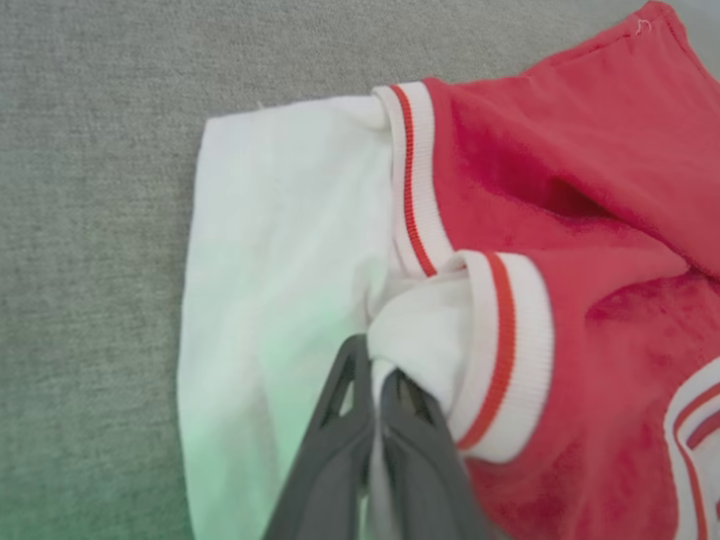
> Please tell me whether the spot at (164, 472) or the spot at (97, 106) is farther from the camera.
The spot at (97, 106).
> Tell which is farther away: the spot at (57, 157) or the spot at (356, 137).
The spot at (356, 137).
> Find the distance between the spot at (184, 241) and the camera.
Around 0.115 meters.
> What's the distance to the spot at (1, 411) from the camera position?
Around 0.091 meters.
